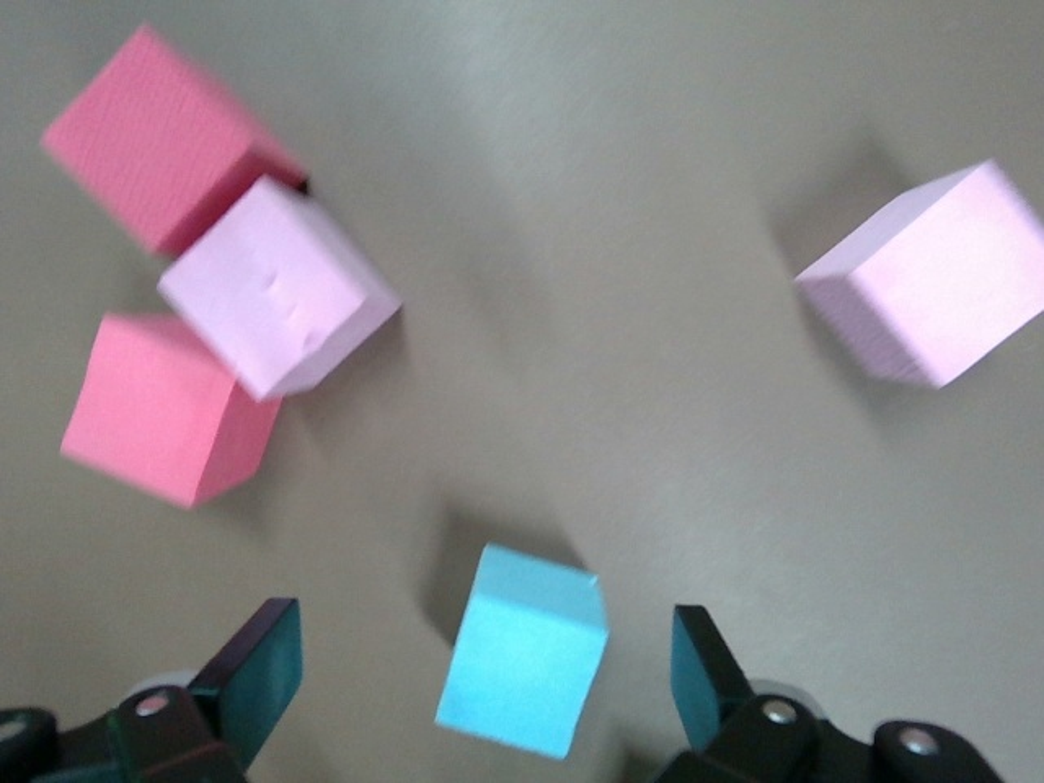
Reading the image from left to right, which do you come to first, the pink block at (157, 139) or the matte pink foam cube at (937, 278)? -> the pink block
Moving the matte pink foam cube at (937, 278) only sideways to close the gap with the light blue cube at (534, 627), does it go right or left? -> left
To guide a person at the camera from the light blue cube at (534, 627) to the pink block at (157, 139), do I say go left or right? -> left
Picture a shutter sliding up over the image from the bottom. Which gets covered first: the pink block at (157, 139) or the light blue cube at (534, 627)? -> the light blue cube
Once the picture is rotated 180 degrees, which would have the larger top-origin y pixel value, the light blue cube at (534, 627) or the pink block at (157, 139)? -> the pink block
